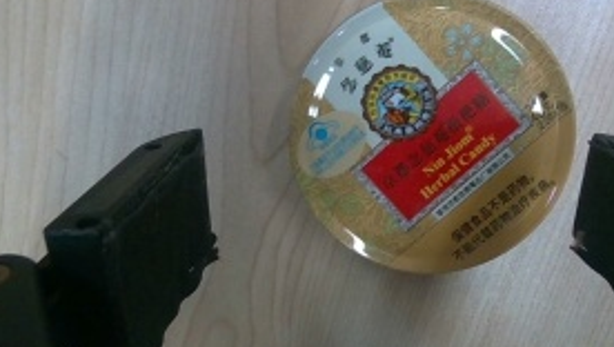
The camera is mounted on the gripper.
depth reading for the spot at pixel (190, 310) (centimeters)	16
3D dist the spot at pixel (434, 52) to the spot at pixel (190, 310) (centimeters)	11
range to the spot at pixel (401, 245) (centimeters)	12
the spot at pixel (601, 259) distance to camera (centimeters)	9
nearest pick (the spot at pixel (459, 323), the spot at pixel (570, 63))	spot at pixel (570, 63)
